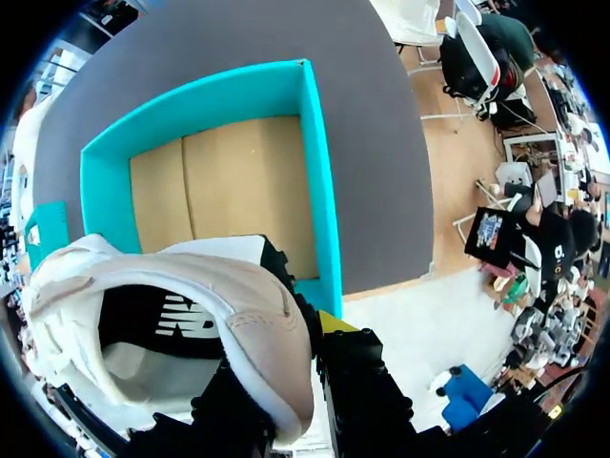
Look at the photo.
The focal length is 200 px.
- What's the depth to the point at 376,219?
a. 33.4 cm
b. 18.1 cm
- a
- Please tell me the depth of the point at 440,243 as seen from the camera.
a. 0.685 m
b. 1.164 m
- b
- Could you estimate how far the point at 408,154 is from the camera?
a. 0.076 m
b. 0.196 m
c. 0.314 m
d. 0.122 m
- c
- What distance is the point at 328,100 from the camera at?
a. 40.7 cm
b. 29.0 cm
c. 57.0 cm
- b
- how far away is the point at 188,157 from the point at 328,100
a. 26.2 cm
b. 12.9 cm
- a
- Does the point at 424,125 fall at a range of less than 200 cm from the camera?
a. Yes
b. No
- a
